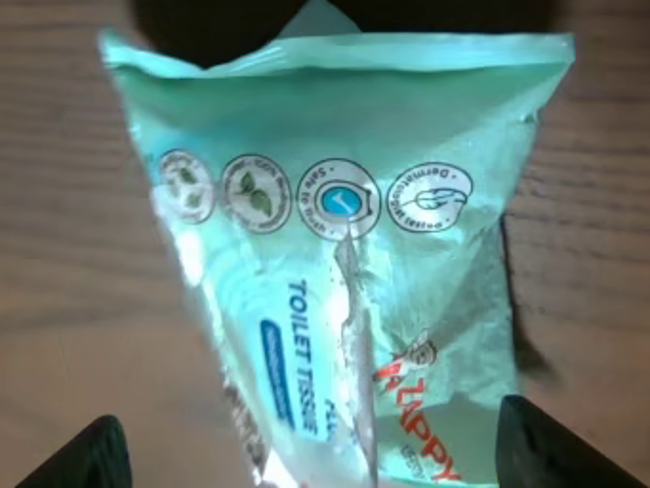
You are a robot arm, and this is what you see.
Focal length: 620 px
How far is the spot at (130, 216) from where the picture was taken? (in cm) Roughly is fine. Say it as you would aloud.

sixteen centimetres

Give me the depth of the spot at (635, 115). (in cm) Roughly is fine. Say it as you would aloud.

twelve centimetres

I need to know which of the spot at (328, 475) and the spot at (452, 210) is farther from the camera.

the spot at (328, 475)

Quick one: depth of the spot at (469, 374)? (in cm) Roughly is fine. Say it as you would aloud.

fourteen centimetres

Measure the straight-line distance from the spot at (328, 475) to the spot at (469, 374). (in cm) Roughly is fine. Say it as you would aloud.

four centimetres

